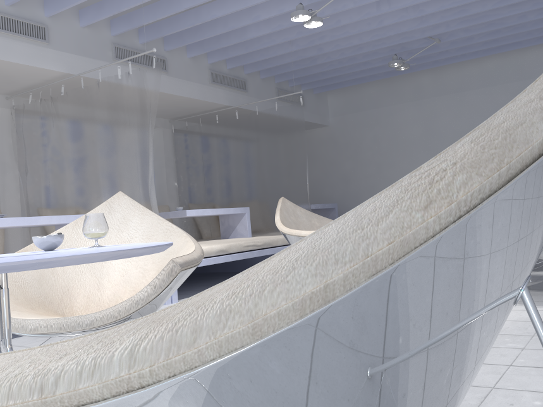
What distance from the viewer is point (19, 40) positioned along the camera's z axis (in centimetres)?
458

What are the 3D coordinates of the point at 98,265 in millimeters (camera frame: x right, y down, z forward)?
(-729, 260, 2396)

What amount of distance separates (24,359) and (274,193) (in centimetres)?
607

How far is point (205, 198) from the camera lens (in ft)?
23.0

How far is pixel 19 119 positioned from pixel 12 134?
0.16 m

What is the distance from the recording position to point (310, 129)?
910 centimetres

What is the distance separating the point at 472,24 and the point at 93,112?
3.94 m

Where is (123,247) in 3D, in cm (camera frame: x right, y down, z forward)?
(-33, 10, 126)

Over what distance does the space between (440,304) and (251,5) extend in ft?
15.8

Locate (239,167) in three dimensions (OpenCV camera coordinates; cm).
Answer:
(-38, -44, 672)

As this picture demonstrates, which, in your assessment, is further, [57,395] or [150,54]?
[150,54]

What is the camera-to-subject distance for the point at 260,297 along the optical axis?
354 mm

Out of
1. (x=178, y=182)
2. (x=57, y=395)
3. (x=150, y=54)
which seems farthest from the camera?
(x=178, y=182)

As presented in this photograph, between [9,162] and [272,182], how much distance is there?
2725 mm

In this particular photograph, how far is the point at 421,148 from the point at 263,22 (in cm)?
347

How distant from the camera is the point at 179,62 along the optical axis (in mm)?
6127

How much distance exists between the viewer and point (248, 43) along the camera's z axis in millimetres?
6191

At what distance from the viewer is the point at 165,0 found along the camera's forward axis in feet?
16.3

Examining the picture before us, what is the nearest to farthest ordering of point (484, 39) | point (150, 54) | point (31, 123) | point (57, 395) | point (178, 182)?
point (57, 395)
point (31, 123)
point (150, 54)
point (484, 39)
point (178, 182)

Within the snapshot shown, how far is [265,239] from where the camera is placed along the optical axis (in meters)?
5.41

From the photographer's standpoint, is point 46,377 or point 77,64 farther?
point 77,64

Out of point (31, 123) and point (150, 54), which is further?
point (150, 54)

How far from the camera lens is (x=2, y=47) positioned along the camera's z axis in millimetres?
4450
